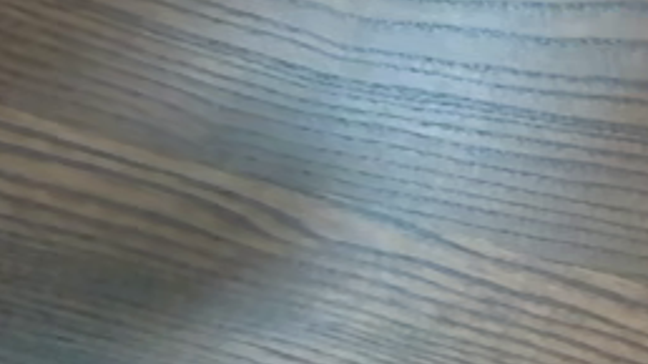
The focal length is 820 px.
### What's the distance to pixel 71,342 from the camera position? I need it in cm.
27.6 cm

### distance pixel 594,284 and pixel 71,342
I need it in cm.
18.8 cm

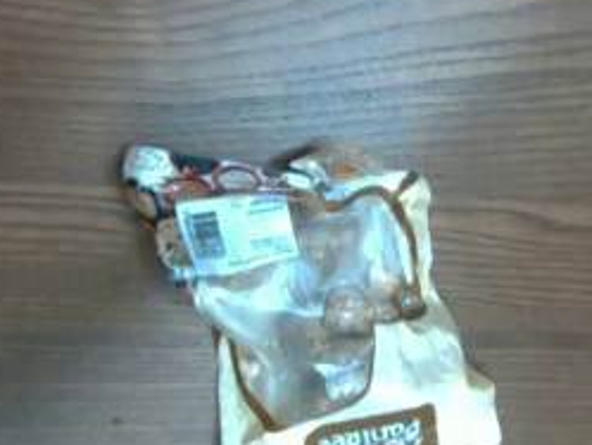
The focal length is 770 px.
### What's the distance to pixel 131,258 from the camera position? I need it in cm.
38.8 cm

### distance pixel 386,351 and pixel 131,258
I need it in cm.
13.3 cm

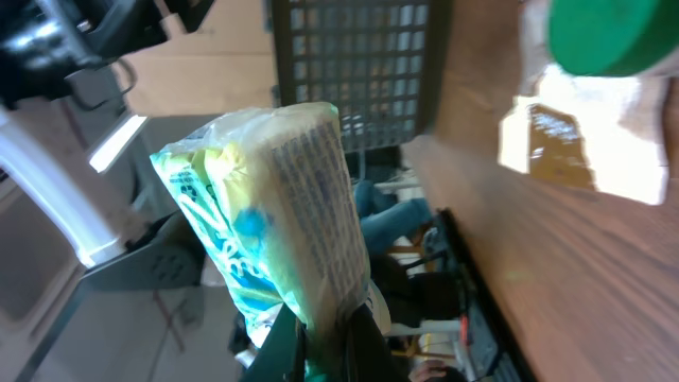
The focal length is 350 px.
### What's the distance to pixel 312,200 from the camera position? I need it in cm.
7.6 cm

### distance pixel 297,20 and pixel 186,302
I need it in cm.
435.2 cm

